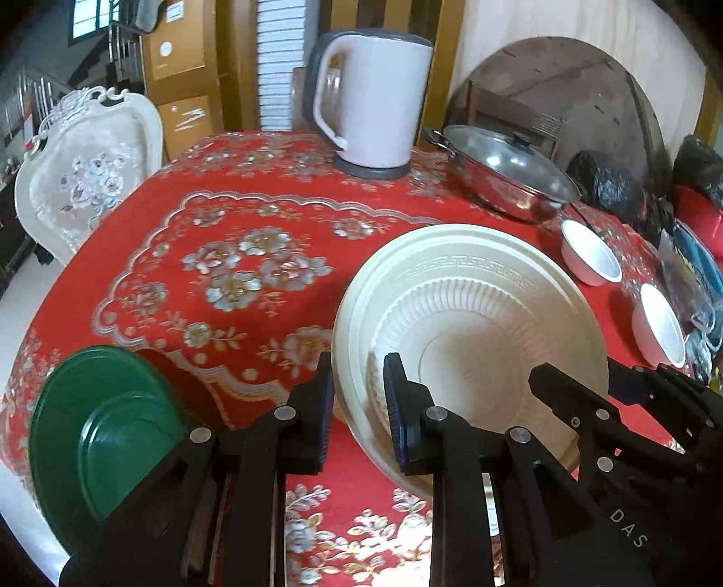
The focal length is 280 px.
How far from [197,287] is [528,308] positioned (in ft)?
0.978

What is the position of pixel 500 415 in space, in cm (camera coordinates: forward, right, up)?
(14.2, 8.6, -7.2)

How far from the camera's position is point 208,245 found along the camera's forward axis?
299 millimetres

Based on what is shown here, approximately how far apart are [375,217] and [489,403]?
0.896ft

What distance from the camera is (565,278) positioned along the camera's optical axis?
13.4cm

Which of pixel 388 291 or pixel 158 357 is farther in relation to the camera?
pixel 158 357

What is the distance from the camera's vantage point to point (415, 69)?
29.1 centimetres

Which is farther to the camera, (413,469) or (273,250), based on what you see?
(273,250)

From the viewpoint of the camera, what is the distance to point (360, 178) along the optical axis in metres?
0.420

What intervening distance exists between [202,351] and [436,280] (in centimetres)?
20.2

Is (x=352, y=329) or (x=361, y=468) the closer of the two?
(x=352, y=329)

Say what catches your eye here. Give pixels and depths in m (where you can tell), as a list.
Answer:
- lidded steel pan [506,172]
- cream ribbed plate [475,312]: 0.166 m
- round table [235,235]: 0.314 m
- white electric kettle [375,104]: 0.331 m
- white ornate chair [91,158]

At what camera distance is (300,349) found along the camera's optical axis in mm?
231

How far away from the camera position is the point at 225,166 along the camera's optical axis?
1.420 ft

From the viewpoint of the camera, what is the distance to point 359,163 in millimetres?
412

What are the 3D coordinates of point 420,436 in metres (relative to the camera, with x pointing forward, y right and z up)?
(0.073, 0.018, -0.041)

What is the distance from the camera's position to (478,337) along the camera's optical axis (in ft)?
0.530

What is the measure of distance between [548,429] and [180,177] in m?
0.605
